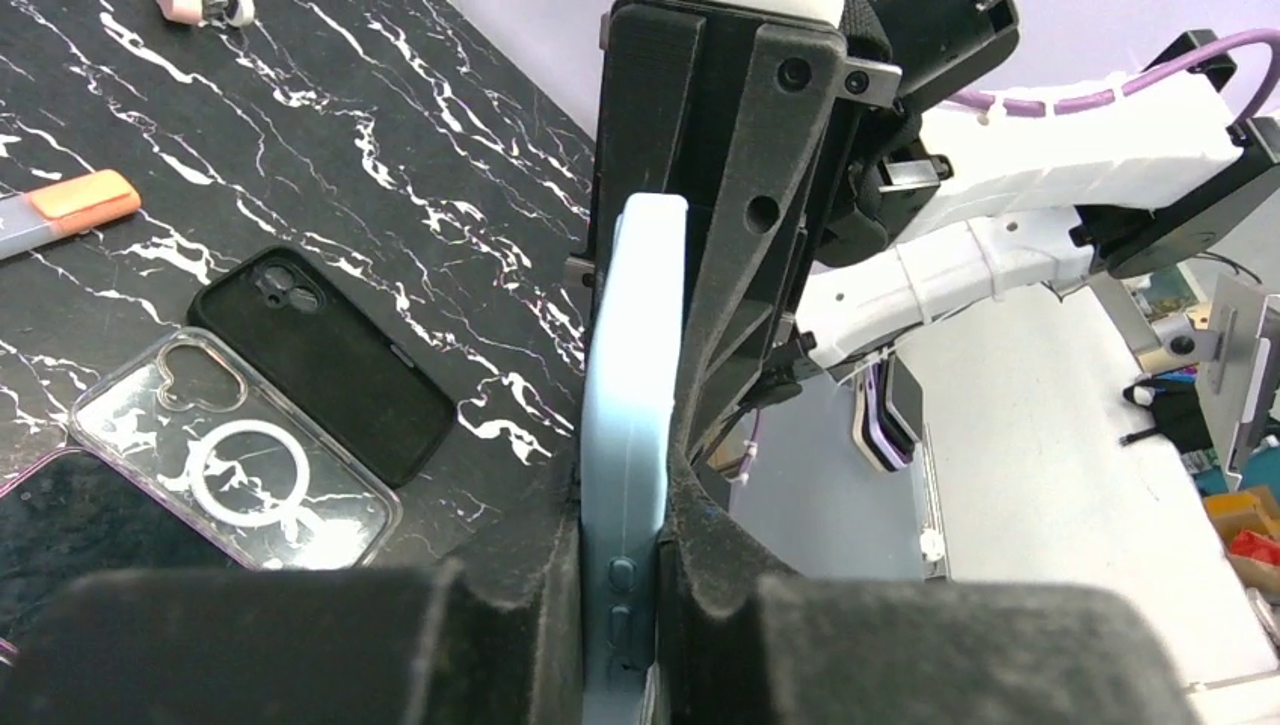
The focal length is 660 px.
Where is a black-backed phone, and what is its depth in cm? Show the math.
Pixel: (325, 364)
Edge pixels: (225, 274), (438, 446)
Apparent size = sqrt((438 - 225)**2 + (446 - 274)**2) = 274 px
Actual size ~ 15.4 cm
Distance from the camera = focal length * actual size / apparent size = 660 * 15.4 / 274 = 37.1 cm
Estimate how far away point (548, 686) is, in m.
0.067
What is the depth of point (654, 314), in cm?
9.0
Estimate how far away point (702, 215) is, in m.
0.169
